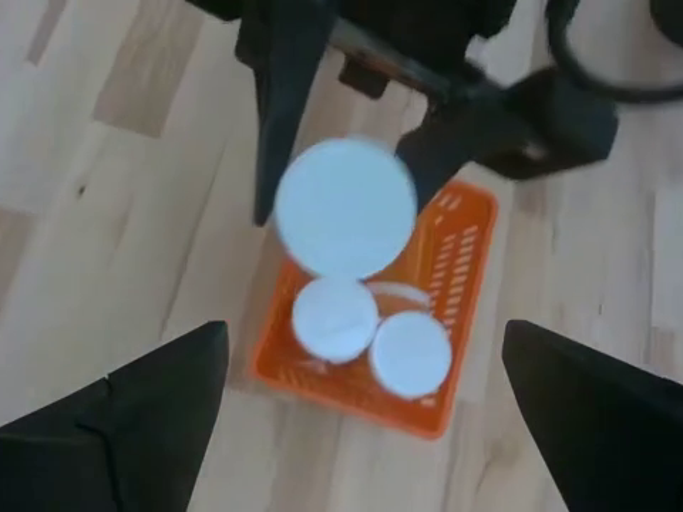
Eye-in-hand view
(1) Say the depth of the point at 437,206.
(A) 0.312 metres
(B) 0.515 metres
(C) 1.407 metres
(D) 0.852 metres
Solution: (A) 0.312 metres
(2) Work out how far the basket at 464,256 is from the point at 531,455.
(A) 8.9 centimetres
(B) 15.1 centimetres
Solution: (B) 15.1 centimetres
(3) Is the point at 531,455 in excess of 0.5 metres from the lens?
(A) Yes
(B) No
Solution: (B) No
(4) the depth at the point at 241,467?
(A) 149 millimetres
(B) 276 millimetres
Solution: (B) 276 millimetres
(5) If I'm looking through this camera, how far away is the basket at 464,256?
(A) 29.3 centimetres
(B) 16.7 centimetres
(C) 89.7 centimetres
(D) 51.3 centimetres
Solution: (A) 29.3 centimetres
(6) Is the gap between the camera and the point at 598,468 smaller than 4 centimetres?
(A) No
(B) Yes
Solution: (A) No
